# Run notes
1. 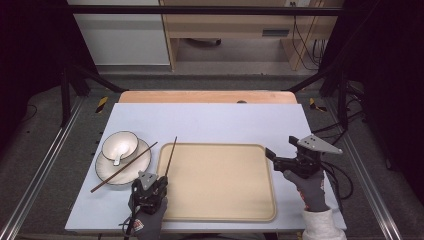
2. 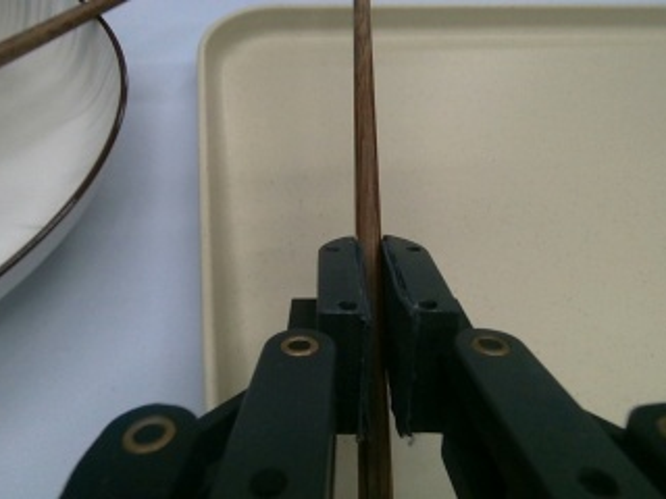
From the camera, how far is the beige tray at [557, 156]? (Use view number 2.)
17.8 centimetres.

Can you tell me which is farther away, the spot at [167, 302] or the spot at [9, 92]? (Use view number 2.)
The spot at [9, 92].

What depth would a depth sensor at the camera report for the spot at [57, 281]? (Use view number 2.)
12.6 centimetres.

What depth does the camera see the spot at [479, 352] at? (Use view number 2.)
6.9 centimetres.

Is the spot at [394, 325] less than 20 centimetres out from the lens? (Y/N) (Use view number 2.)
Y.

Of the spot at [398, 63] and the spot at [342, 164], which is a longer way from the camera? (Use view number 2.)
The spot at [398, 63].

